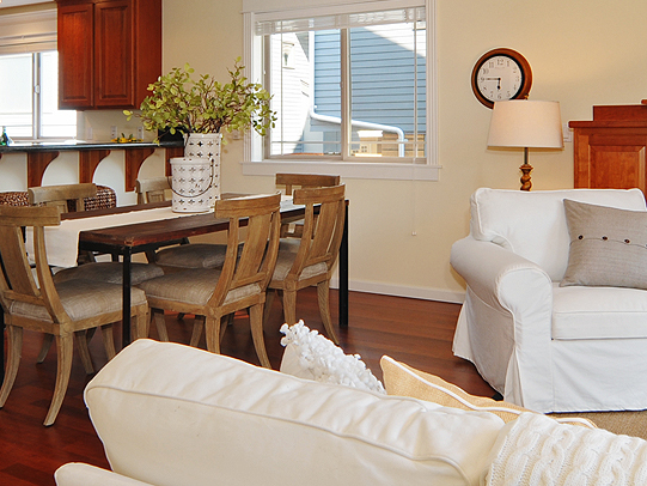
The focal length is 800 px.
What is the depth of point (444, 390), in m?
1.218
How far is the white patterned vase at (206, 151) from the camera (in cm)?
417.2
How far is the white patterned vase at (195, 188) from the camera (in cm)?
408.6
